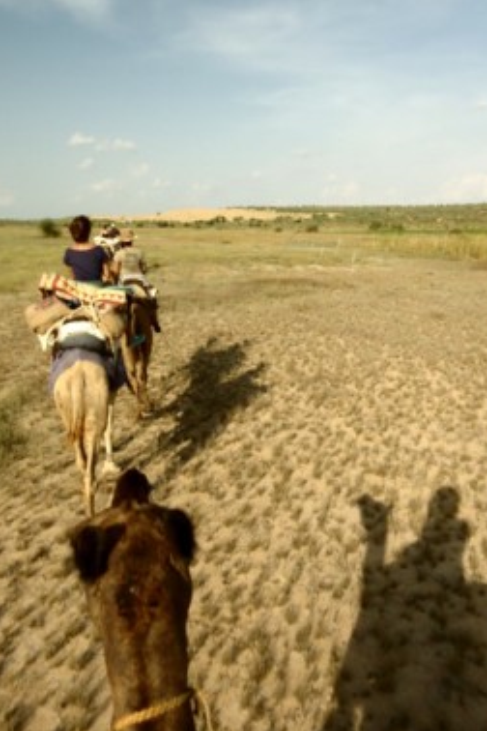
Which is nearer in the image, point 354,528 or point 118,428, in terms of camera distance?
point 354,528

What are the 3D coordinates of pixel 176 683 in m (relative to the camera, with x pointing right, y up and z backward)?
(-0.17, -0.82, -1.46)

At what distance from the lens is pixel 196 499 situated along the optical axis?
8.33 m

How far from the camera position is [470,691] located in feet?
15.3

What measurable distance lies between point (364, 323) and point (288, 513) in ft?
50.6

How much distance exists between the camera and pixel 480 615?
18.4 ft

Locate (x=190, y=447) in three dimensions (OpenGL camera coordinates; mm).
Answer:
(-926, -1472, -10270)

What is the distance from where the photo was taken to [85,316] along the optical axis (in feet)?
24.8

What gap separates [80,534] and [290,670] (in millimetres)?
4084

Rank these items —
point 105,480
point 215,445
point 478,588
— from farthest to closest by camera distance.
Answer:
point 215,445, point 105,480, point 478,588

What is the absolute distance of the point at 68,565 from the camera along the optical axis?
6627mm

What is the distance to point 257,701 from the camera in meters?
4.70

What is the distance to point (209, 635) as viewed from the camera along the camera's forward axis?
553 cm

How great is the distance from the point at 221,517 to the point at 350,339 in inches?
498

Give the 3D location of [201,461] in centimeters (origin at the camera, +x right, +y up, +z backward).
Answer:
(-68, -161, -966)

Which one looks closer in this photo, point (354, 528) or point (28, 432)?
point (354, 528)

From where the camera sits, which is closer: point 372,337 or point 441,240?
point 372,337

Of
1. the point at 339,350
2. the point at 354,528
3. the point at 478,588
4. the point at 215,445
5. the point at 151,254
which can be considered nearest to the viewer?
the point at 478,588

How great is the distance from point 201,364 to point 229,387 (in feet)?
8.76

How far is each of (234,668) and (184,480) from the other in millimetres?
4093

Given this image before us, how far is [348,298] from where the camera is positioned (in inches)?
1150

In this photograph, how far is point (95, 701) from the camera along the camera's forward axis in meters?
4.71

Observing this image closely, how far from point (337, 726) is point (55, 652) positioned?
264cm
